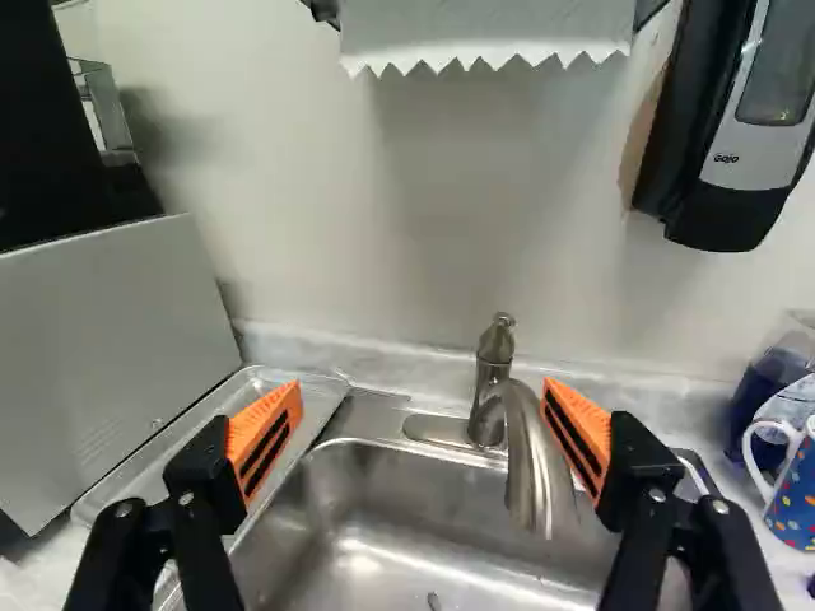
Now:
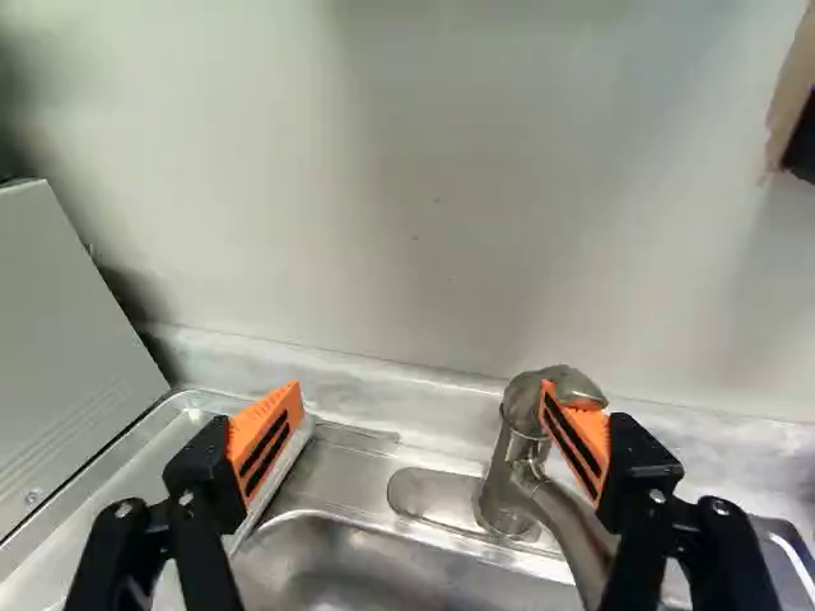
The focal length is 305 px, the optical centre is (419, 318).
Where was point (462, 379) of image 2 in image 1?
[456, 351]
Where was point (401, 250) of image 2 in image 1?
[415, 259]
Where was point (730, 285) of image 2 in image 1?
[618, 278]
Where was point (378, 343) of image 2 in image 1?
[397, 326]
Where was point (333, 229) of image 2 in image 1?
[371, 246]
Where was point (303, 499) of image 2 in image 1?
[344, 432]
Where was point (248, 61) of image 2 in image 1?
[329, 149]
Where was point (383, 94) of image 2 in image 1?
[407, 169]
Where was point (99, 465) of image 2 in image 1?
[196, 410]
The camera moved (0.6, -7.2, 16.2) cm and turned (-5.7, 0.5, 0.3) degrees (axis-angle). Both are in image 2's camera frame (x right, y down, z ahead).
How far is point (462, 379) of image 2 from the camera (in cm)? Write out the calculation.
In image 1: (456, 351)
Lens distortion: small
Without the rotation = (456, 351) rotated by (5.7, -0.5, -0.3) degrees = (453, 320)
Parallax in y = 320 - 379 = -59 px
Pixels from centre = 320 - 318 = 2 px
Depth = (focal length × move down - pixels from centre × move ahead) / parallax = (305 × (-7.2) - 2 × 16.2) / (-59) = (-2196 - 32.4) / (-59) = -2228.4 / (-59) = 37.8 cm
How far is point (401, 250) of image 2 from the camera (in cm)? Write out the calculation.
In image 1: (415, 259)
Lens distortion: small
Without the rotation = (415, 259) rotated by (5.7, -0.5, -0.3) degrees = (412, 227)
Parallax in y = 227 - 250 = -23 px
Pixels from centre = 227 - 318 = -91 px
Depth = (focal length × move down - pixels from centre × move ahead) / parallax = (305 × (-7.2) - (-91) × 16.2) / (-23) = (-2196 - (-1474.2)) / (-23) = -721.8 / (-23) = 31.4 cm
